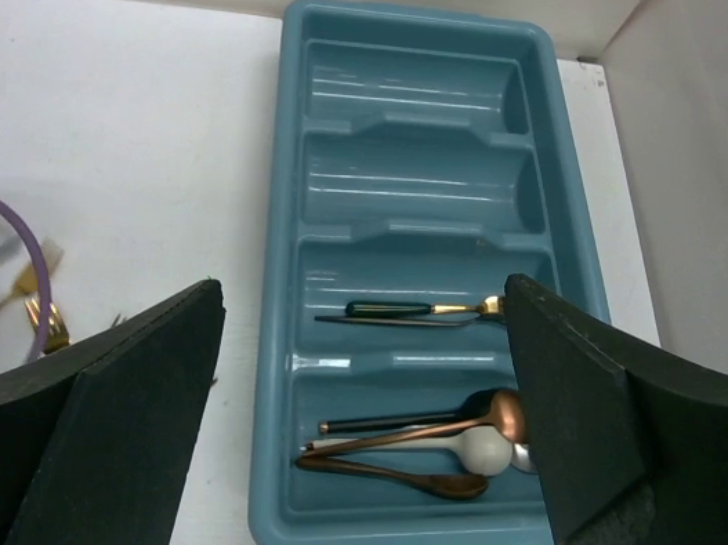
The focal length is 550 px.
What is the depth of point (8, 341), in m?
0.467
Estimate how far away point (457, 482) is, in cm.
45.0
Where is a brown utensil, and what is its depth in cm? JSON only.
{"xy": [449, 486], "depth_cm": 44.4}
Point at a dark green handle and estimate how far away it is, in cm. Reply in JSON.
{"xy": [357, 309], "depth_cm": 51.8}
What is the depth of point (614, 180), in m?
0.657
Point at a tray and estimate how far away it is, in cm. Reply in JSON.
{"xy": [427, 182], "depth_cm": 58.6}
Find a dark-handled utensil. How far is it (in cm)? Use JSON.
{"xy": [477, 406], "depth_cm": 48.1}
